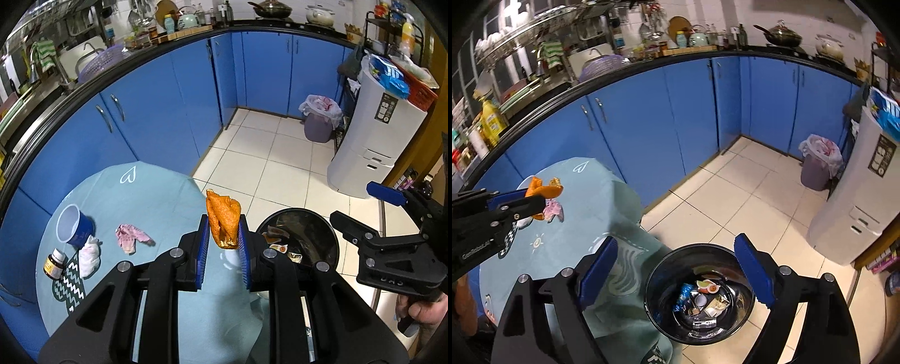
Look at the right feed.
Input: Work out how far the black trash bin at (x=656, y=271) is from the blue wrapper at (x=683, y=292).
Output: ~0.200 m.
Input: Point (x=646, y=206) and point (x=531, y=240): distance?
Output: ~0.761 m.
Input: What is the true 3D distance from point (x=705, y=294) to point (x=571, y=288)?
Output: ~0.509 m.
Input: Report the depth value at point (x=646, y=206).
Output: ~1.008 m.
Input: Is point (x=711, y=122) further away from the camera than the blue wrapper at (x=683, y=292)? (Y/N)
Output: Y.
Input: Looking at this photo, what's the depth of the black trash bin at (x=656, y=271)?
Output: ~0.336 m.
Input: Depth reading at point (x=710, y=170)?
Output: ~1.196 m.
